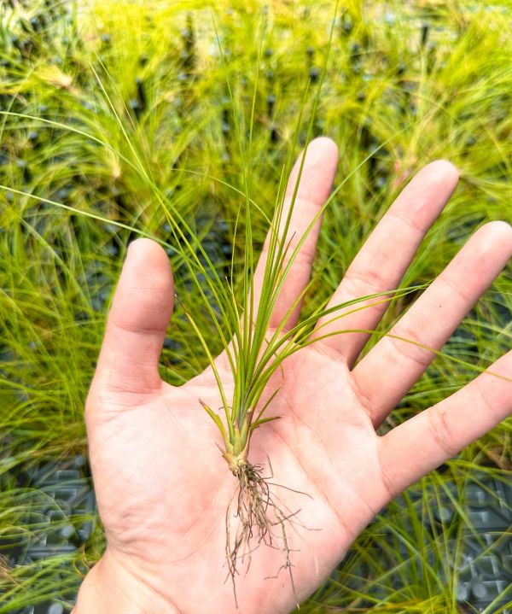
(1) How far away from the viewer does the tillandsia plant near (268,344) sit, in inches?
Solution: Approximately 10.8 in.
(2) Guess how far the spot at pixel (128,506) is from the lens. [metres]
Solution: Approximately 0.259 m.
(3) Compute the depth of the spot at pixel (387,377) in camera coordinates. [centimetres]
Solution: Approximately 29.1 cm.
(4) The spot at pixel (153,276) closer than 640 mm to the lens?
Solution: Yes.
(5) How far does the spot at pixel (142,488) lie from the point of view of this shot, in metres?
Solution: Approximately 0.259 m.
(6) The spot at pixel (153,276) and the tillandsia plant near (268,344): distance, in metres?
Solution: Approximately 0.049 m.
